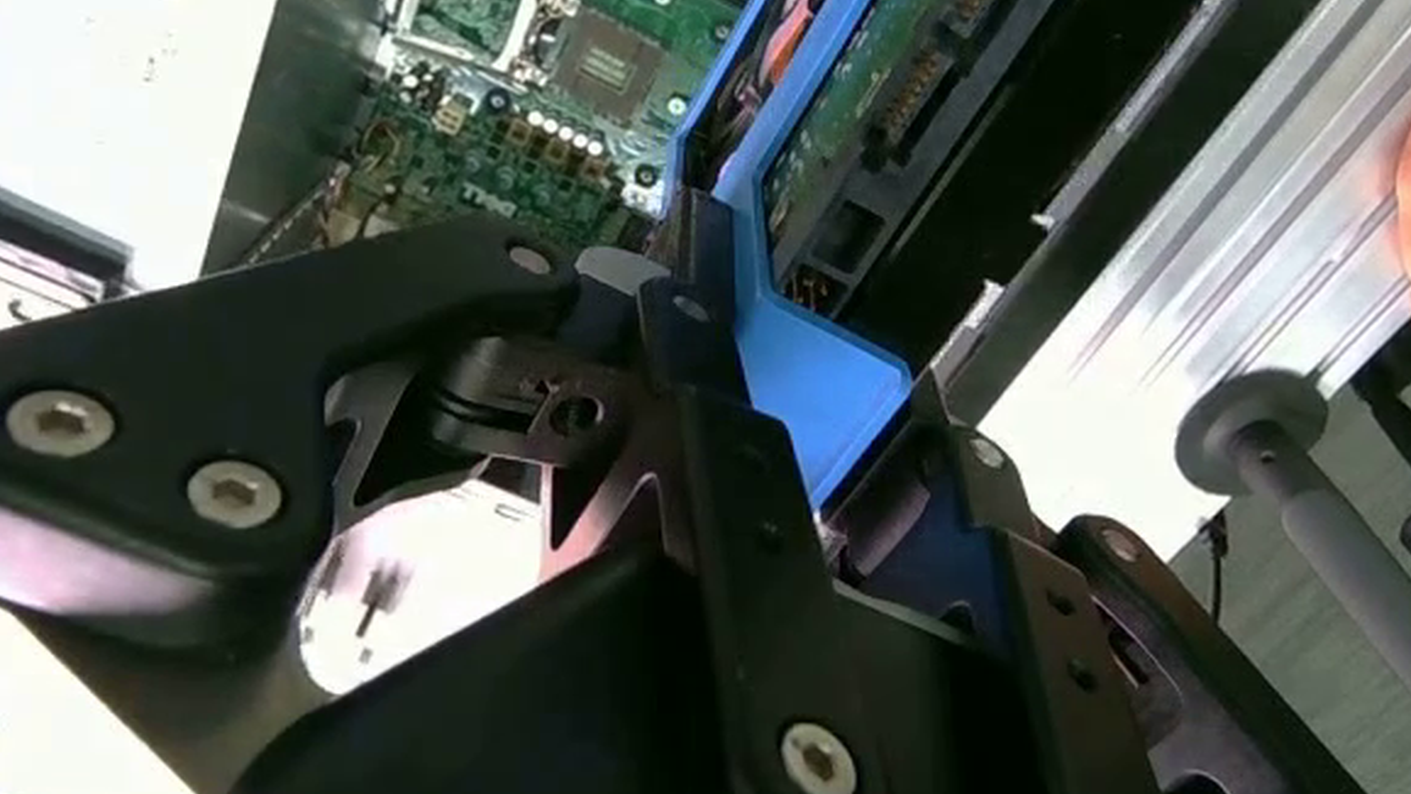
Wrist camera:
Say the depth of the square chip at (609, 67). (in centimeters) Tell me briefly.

The range from the camera to the square chip at (609, 67) is 42.6 centimeters.

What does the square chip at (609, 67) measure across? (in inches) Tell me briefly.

The width across the square chip at (609, 67) works out to 1.6 inches.

